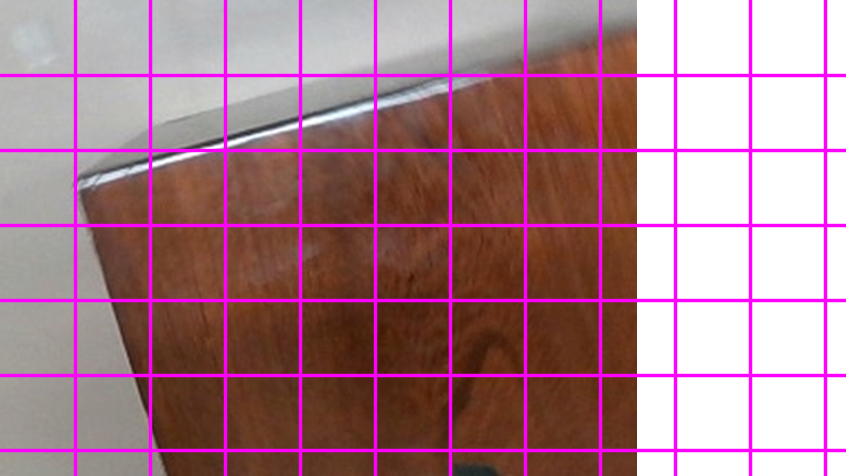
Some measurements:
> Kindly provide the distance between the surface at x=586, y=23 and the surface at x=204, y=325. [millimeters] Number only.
338
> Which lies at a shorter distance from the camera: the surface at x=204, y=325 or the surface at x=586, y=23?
surface at x=204, y=325
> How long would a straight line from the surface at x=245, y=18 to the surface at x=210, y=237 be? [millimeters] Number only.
229
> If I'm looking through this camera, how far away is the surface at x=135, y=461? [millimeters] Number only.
619
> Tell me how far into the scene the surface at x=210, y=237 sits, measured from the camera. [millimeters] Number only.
372
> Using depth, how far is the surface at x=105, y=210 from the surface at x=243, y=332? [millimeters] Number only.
81
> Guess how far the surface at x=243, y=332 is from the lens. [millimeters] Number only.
383
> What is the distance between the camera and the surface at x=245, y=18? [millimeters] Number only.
551
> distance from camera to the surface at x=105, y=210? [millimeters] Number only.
369
